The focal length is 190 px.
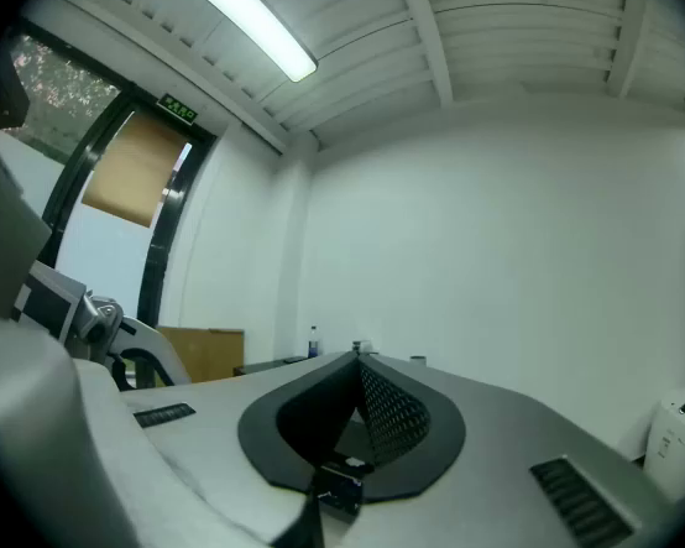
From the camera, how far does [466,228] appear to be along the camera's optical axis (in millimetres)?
1019

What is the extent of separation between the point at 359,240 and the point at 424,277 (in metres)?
0.58

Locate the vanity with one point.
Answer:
(280, 372)

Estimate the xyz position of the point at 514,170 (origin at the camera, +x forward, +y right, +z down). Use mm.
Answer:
(869, 1193, -708)

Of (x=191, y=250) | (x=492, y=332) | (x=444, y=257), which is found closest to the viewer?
(x=492, y=332)

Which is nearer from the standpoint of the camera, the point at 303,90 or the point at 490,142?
the point at 490,142

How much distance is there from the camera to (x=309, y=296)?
157.2 centimetres

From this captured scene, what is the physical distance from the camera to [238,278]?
1.63 metres

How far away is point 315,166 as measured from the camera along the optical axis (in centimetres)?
197.0

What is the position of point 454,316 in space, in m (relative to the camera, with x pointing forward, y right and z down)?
(0.974, 0.647, 0.257)

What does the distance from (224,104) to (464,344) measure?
116.02 inches

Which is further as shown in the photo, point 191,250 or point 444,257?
point 191,250

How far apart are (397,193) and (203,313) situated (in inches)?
72.25

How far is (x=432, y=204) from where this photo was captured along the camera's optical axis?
117.5cm

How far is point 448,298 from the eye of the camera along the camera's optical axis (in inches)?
39.87

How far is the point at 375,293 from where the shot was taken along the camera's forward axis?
1271 mm

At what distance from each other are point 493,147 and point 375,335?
1.67m

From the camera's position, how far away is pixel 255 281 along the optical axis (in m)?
1.69
